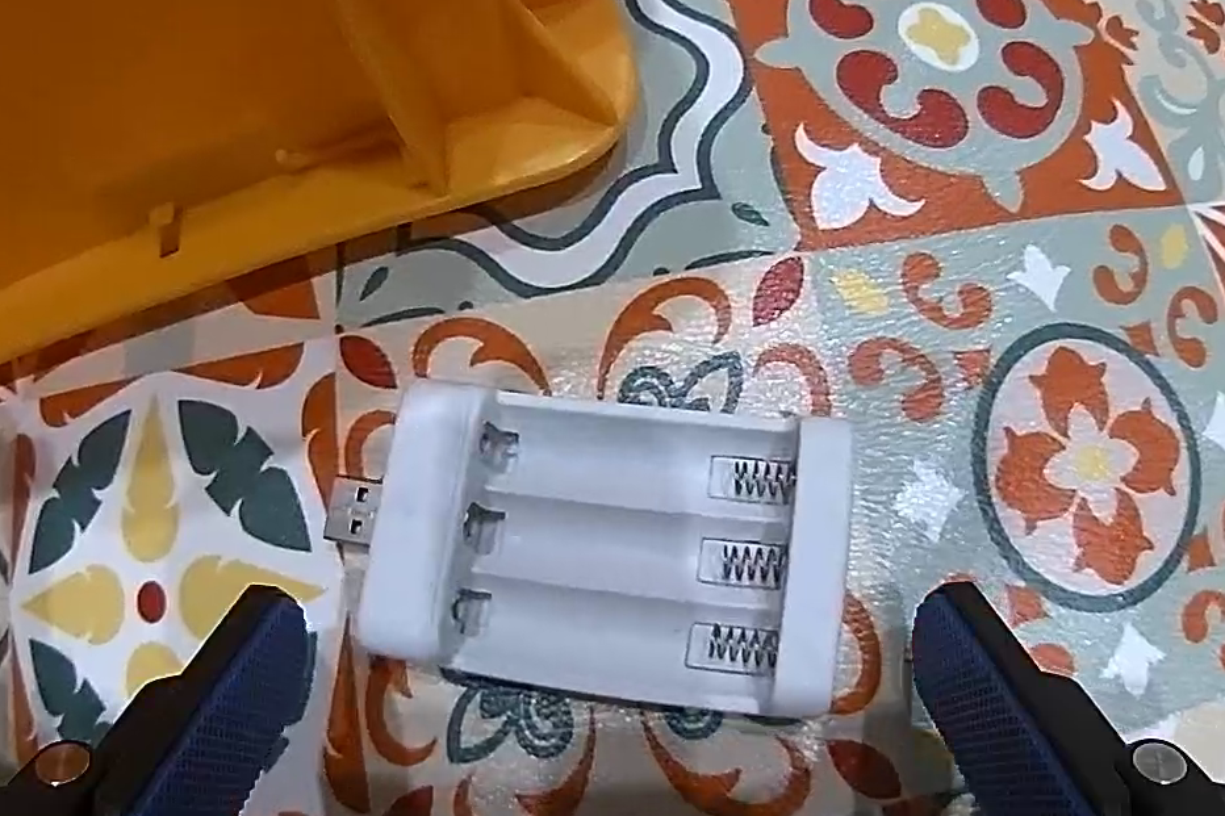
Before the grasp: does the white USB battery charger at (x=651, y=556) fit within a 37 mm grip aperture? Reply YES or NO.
NO
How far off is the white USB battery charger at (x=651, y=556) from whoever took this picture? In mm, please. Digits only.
127
